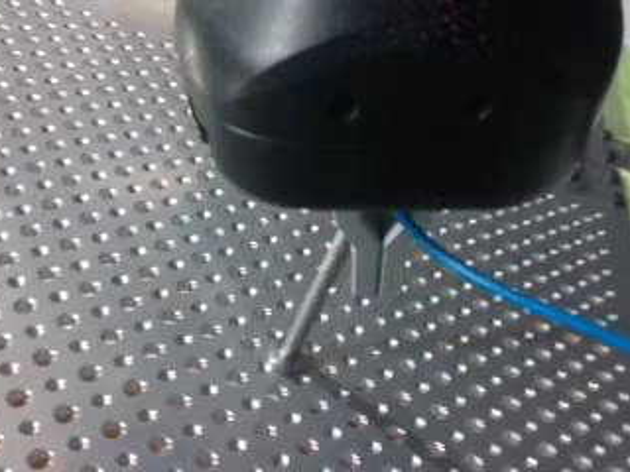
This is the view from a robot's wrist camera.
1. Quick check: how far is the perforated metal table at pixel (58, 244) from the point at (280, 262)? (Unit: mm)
112
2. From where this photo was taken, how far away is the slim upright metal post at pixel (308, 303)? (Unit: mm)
257
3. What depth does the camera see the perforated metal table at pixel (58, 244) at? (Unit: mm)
299
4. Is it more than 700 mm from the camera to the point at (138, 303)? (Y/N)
N
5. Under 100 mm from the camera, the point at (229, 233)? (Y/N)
N
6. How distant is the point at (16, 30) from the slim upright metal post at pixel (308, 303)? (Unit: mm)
285
